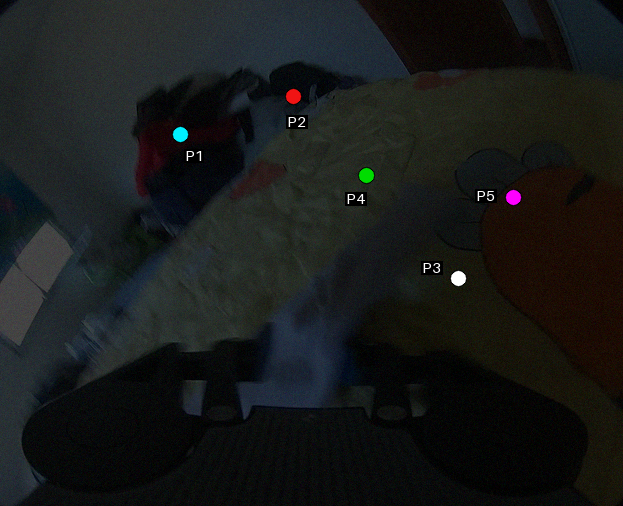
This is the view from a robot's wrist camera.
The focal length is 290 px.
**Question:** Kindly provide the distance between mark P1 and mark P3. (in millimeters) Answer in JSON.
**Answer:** {"answer_mm": 1443}

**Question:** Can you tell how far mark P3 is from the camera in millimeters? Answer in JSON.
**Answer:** {"answer_mm": 119}

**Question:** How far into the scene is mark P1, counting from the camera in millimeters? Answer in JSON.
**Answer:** {"answer_mm": 1224}

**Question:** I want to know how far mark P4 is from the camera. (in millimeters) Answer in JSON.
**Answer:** {"answer_mm": 225}

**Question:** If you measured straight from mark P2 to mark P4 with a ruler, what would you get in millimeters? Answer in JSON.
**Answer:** {"answer_mm": 1448}

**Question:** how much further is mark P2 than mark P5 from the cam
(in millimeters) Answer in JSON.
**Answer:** {"answer_mm": 1289}

